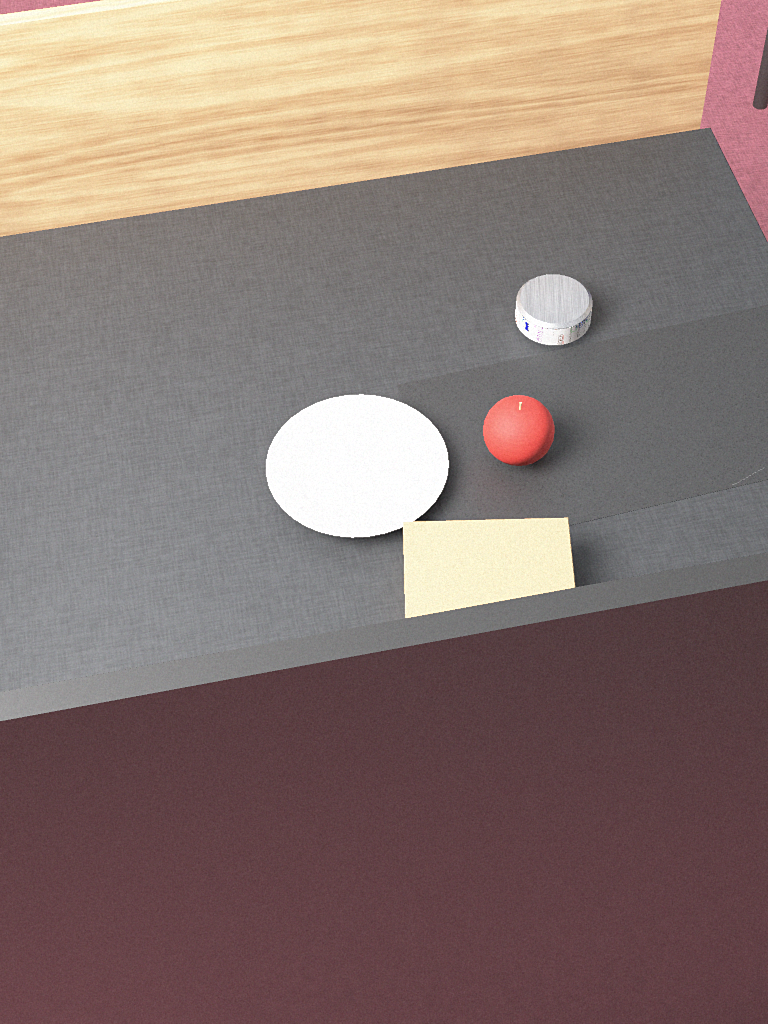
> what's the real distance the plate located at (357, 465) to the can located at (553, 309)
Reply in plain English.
Somewhere around 0.29 meters.
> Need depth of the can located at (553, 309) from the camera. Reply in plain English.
1.78 meters, roughly.
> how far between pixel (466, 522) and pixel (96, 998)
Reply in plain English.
That's roughly 0.57 meters.
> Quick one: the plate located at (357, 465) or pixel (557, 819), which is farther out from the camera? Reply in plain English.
I think the plate located at (357, 465).
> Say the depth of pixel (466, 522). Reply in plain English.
Pixel (466, 522) sits about 1.58 meters away.
